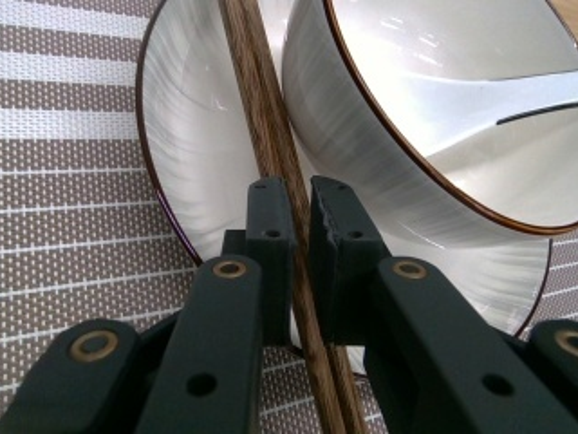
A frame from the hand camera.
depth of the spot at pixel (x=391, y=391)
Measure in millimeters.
The spot at pixel (x=391, y=391) sits about 72 millimeters away.

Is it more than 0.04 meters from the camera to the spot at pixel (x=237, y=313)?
yes

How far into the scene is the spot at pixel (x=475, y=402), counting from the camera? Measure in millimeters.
The spot at pixel (x=475, y=402) sits about 48 millimeters away.

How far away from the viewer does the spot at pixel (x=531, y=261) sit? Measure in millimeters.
I'd say 169 millimeters.

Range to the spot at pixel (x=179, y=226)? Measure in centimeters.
Maybe 10.4 centimeters.

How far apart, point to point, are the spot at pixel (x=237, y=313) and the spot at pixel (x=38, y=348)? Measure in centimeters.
roughly 8.2 centimeters

